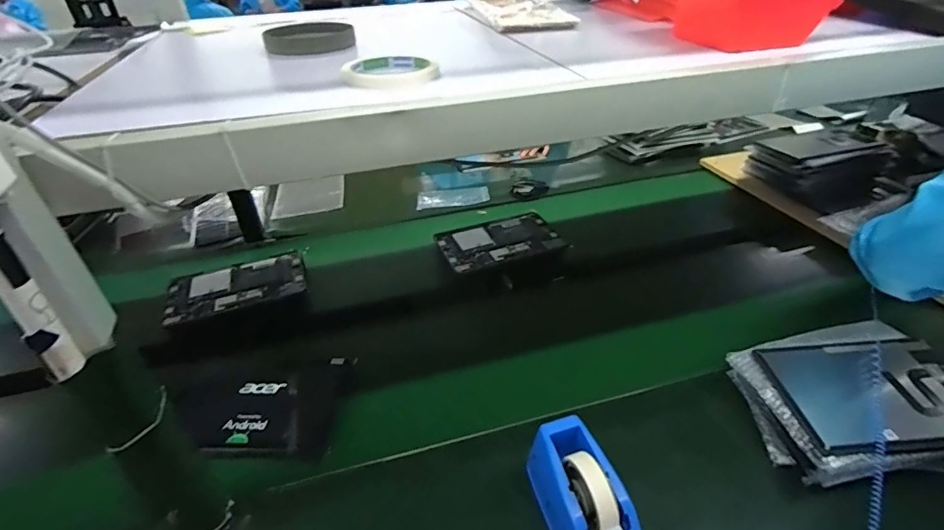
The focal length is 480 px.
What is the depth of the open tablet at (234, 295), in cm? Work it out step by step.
Edge pixels: (164, 306), (305, 274)
Physical size ≈ 28.9 cm
Size in pixels = √((305 - 164)² + (306 - 274)²) = 145 px
Depth = focal length × physical size / size in pixels = 480 × 28.9 / 145 = 95.7 cm
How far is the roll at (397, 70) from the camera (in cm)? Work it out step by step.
Edge pixels: (341, 75), (439, 68)
Physical size ≈ 10.1 cm
Size in pixels = √((439 - 341)² + (75 - 68)²) = 98 px
Depth = focal length × physical size / size in pixels = 480 × 10.1 / 98 = 49.5 cm
